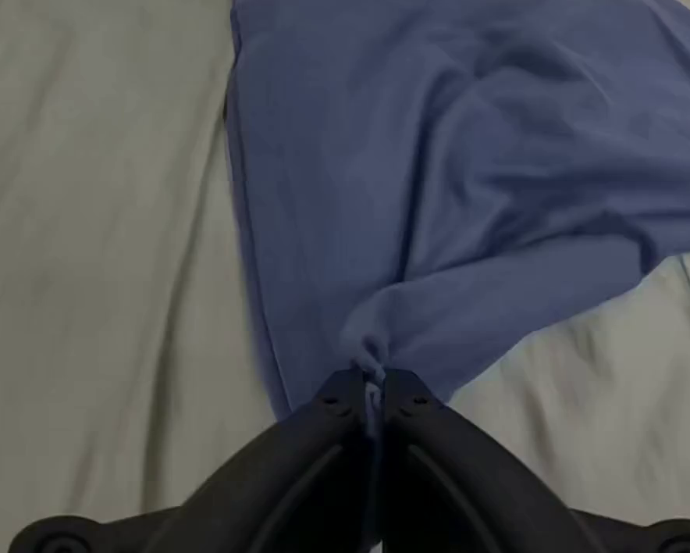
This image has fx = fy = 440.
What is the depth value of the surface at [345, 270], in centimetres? 17.1 centimetres.
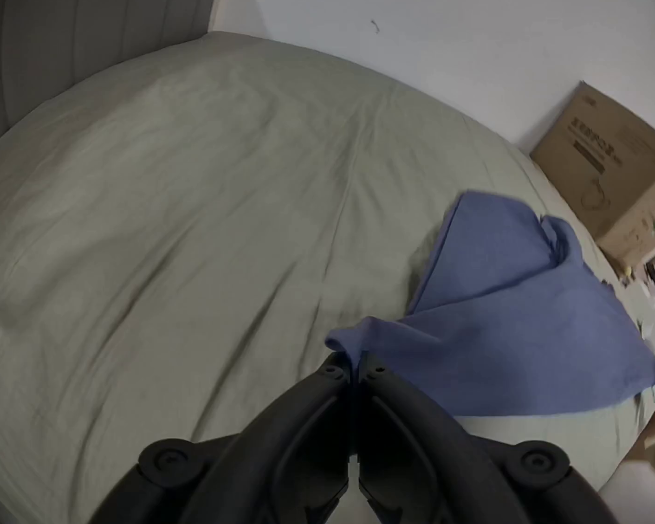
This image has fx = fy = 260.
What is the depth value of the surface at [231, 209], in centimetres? 20.8 centimetres.
